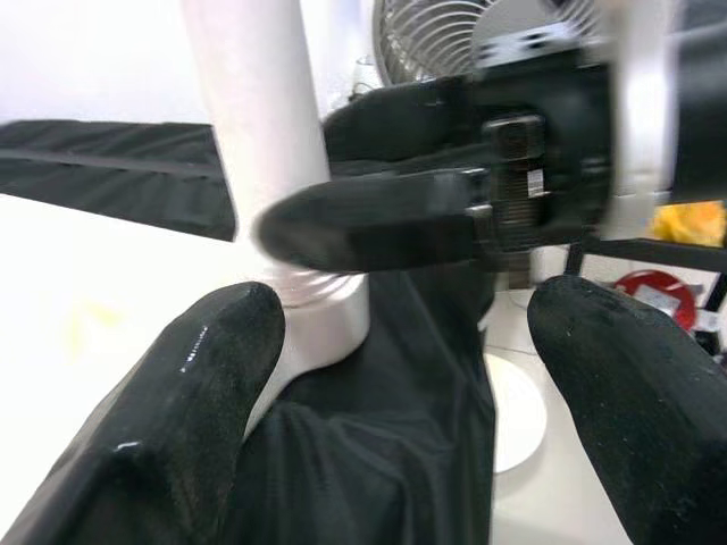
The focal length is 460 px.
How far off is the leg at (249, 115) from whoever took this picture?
13.4 cm
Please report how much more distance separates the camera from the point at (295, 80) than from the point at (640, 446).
6.9 cm
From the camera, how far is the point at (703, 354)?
6.5 cm
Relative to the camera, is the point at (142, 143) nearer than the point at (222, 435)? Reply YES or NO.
NO
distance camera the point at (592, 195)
10.7 cm
